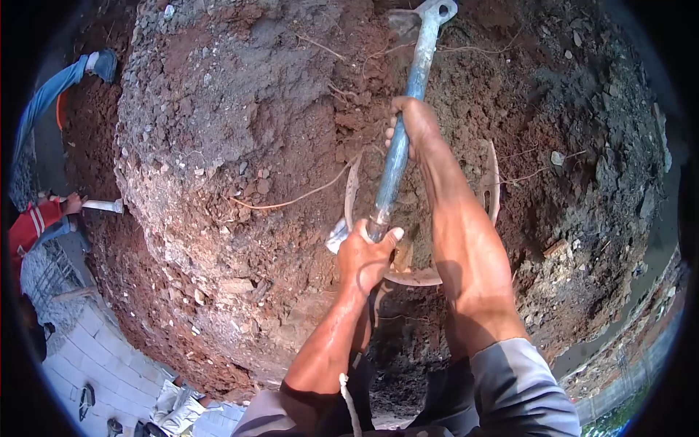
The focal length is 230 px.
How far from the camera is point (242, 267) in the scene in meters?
0.495

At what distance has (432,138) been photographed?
278 mm

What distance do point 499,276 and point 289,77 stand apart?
0.418 meters

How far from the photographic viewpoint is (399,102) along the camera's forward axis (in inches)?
11.77

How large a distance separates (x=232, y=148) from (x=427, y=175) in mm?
290

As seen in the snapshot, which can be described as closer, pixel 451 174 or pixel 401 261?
pixel 451 174

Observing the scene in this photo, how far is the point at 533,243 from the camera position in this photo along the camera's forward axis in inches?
17.21

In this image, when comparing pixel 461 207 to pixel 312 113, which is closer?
pixel 461 207

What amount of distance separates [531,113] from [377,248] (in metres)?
0.509

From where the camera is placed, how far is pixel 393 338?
61.0 cm

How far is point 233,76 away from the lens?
0.240 meters

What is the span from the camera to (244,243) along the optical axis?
454 mm

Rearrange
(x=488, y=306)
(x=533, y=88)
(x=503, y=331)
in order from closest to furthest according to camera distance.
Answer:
(x=503, y=331) < (x=488, y=306) < (x=533, y=88)

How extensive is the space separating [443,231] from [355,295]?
0.481ft

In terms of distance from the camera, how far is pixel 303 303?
0.670 metres

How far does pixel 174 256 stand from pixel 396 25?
2.512 ft

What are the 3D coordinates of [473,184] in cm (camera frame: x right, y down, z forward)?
(33.4, -9.1, 54.9)

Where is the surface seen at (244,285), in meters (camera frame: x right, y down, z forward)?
(-0.276, 0.174, 0.513)

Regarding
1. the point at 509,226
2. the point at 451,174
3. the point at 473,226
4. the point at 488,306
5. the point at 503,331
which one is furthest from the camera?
the point at 509,226

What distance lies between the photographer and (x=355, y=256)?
0.323 metres

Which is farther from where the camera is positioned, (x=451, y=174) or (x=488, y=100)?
(x=488, y=100)

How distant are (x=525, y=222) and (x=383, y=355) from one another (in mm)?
555

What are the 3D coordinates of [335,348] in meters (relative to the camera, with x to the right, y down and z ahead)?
(-0.023, 0.183, 0.278)
